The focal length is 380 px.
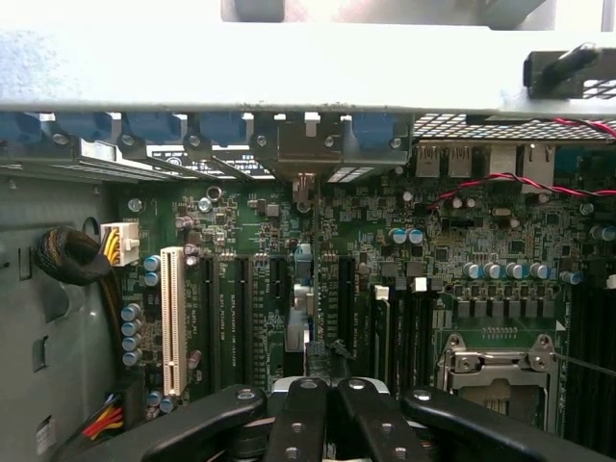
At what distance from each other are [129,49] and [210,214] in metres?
0.16

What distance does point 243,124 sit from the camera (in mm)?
109

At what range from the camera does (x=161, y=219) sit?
8.89 inches

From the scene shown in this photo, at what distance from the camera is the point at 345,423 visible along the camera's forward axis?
97 millimetres

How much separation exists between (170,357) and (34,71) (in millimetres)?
181

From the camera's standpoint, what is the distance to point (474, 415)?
0.09m

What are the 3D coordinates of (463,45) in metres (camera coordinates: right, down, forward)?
(0.031, -0.037, 0.074)

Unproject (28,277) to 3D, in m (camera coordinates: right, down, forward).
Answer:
(-0.121, 0.018, 0.163)

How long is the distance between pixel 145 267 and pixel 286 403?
0.16 metres

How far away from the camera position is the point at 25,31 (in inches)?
2.87

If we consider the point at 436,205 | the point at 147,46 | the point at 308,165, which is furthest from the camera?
the point at 436,205

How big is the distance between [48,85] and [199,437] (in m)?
0.08

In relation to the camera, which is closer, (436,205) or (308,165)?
(308,165)

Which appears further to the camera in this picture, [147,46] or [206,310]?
[206,310]

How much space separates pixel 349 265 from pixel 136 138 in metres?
0.14

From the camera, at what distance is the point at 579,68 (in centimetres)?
6.9

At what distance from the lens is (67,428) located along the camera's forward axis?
7.47 inches

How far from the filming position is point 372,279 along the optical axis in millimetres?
229

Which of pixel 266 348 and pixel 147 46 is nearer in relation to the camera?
pixel 147 46

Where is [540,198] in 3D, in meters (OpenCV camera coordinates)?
(0.139, -0.022, 0.223)

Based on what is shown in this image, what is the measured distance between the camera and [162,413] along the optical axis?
22.9cm

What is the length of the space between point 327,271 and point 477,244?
3.63 inches

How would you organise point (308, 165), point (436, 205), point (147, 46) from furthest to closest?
point (436, 205), point (308, 165), point (147, 46)
